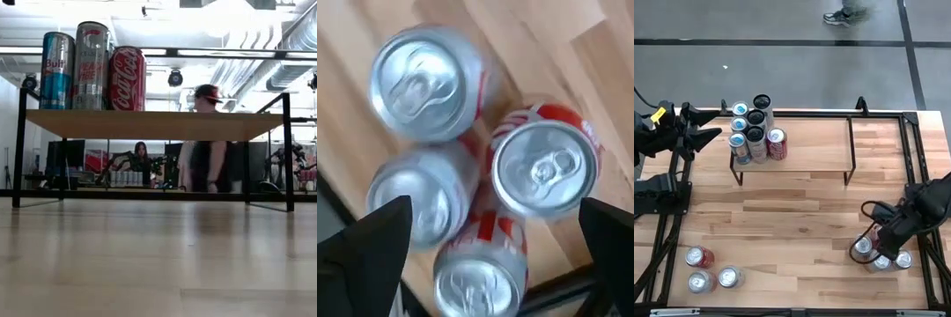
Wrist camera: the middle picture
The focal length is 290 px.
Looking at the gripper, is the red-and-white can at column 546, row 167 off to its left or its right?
right

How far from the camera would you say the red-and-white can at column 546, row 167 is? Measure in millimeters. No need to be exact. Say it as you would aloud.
one hundred fifty-five millimetres

